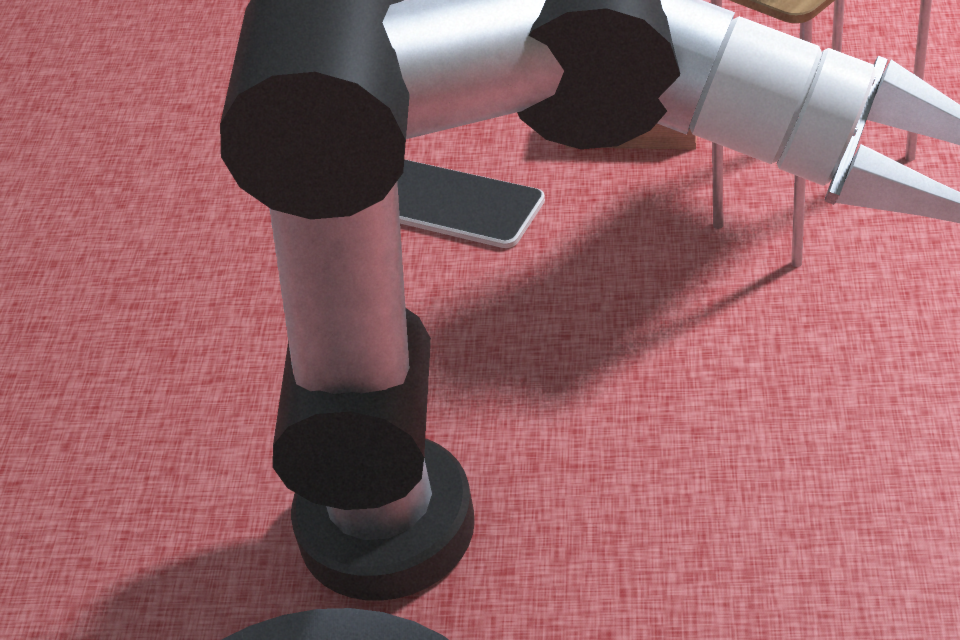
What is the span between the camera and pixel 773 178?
4.048 feet

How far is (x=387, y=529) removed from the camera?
97.1 centimetres

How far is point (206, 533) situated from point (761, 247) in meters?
0.47

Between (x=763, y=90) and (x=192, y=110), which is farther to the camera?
(x=192, y=110)

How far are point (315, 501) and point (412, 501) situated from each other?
71 mm

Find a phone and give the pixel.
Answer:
(466, 204)

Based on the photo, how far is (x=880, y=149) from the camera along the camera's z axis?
1.24 meters

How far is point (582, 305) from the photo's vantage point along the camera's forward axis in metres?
1.16

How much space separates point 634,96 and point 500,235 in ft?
1.35

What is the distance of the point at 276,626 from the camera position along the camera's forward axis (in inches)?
37.68

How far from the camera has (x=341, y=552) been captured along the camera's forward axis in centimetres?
97.3

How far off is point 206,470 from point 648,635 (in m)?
0.34

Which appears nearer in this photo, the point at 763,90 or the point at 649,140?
the point at 763,90

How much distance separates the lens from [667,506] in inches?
39.89

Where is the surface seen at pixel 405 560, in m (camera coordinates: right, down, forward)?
(-0.047, 0.151, 0.963)

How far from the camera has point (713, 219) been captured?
1.20 meters

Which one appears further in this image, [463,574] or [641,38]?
[463,574]

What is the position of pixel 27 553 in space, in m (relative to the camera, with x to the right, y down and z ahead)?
(-0.309, 0.159, 1.048)
